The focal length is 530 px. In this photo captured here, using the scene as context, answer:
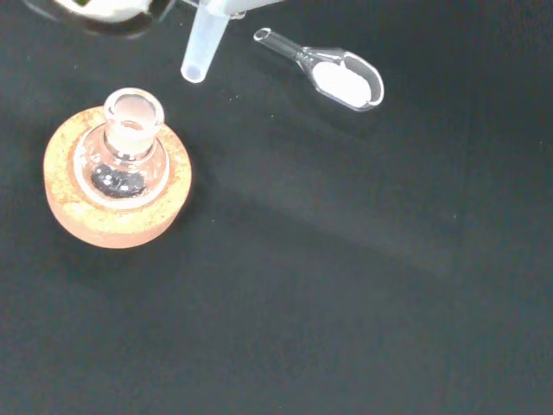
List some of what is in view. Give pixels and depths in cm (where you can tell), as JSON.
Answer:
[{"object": "small clear scoop", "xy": [333, 70]}, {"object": "black cloth", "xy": [346, 285], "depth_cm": 36.0}, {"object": "round-bottom flask", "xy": [125, 155], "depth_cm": 26.7}]

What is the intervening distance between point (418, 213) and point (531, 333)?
125mm

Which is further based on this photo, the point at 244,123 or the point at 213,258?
the point at 244,123

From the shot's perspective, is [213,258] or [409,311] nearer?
[213,258]

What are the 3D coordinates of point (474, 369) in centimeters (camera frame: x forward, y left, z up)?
(37.6, -13.8, -11.4)

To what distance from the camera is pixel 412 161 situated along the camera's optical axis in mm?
417

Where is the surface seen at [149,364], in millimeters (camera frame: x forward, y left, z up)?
(298, 72, -88)

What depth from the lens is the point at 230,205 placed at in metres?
0.348

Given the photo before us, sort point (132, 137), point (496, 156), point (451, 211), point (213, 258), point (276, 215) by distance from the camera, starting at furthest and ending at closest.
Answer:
point (496, 156)
point (451, 211)
point (276, 215)
point (213, 258)
point (132, 137)

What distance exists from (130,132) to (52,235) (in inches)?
3.67

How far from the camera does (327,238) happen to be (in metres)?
0.367

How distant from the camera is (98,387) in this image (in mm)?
285

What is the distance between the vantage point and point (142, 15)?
369 mm

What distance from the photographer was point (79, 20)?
350mm

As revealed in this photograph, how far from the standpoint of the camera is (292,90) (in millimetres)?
396

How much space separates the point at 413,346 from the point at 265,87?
211 millimetres

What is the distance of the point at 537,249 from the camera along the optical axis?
43.6cm

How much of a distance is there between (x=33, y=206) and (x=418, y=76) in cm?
31.7
